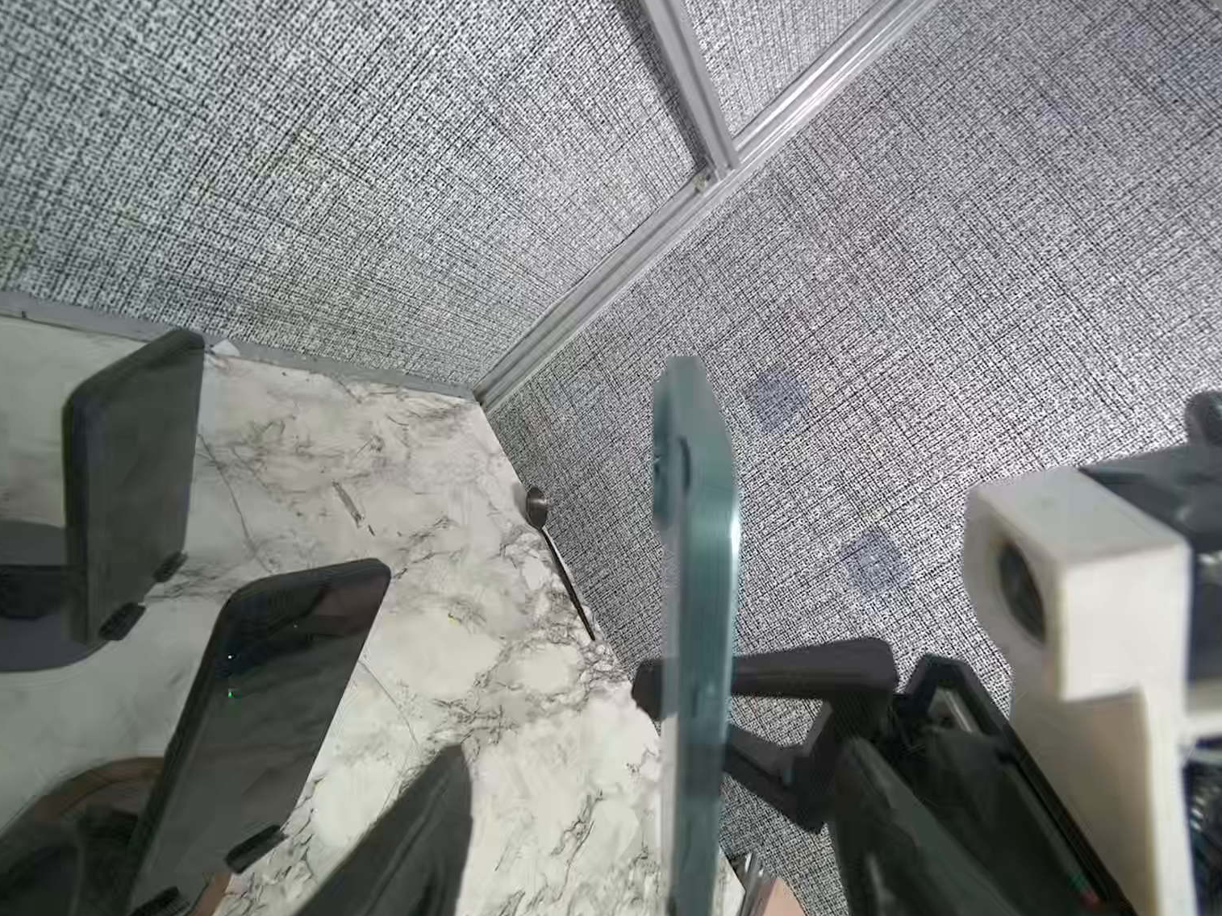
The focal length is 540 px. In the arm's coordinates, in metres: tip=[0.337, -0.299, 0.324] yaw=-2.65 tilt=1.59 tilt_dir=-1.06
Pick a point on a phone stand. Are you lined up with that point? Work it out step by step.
Phone stand: at (123, 472)
Going straight down, the gripper lands: below the image
Error right in the image ≈ -0.132 m
Error up in the image ≈ 0.149 m
Image right, in the arm's axes = (cos(yaw), sin(yaw)) = (cos(-2.65), sin(-2.65)) = (-0.882, -0.472)
Image up, in the arm's axes = (-sin(yaw), cos(yaw)) = (0.472, -0.882)
Move = error right × image right + error up × image up = -0.132 × (-0.882, -0.472) + 0.149 × (0.472, -0.882) = (0.187, -0.069) m
New position = tip + move = (0.337, -0.299) + (0.187, -0.069) = (0.524, -0.368) m
Distance to move = √(0.187² + (-0.069)²) = 0.199 m
Lined up (within 0.02 m)? 0.199 ≥ 0.02, so no
